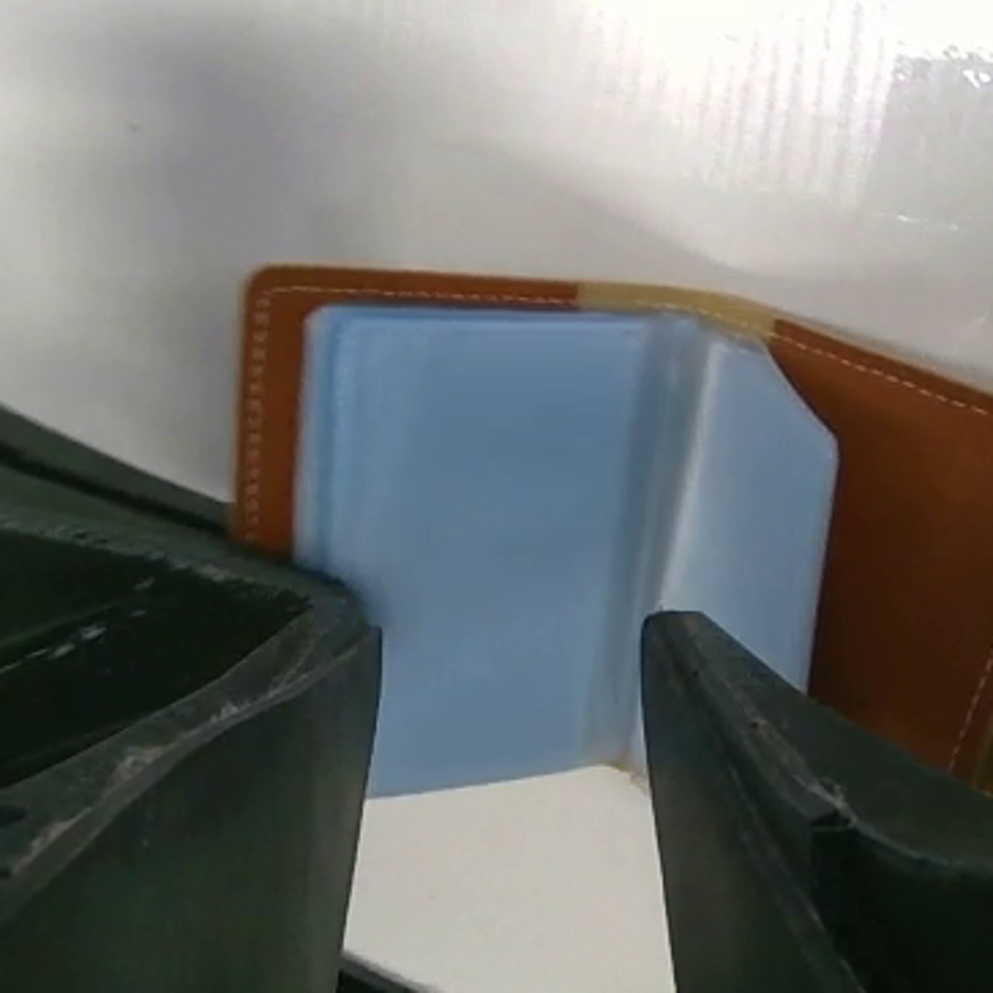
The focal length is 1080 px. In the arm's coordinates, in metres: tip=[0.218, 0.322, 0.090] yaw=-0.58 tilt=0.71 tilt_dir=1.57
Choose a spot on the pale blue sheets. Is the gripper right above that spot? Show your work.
Pale blue sheets: pixel (508, 533)
Spot straight below the gripper: (621, 532)
Offset right in the picture ≈ -0.016 m
Offset up in the picture ≈ 0.000 m
Picture right, in the arm's axes = (cos(yaw), sin(yaw)) = (cos(-0.58), sin(-0.58)) = (0.836, -0.548)
Picture up, in the arm's axes = (-sin(yaw), cos(yaw)) = (0.548, 0.836)
Move = offset right × picture right + offset up × picture up = -0.016 × (0.836, -0.548) + 0.000 × (0.548, 0.836) = (-0.013, 0.009) m
New position = tip + move = (0.218, 0.322) + (-0.013, 0.009) = (0.205, 0.331) m
Length of the move = √((-0.013)² + 0.009²) = 0.016 m
Lined up (within 0.02 m)? 0.016 < 0.02, so yes
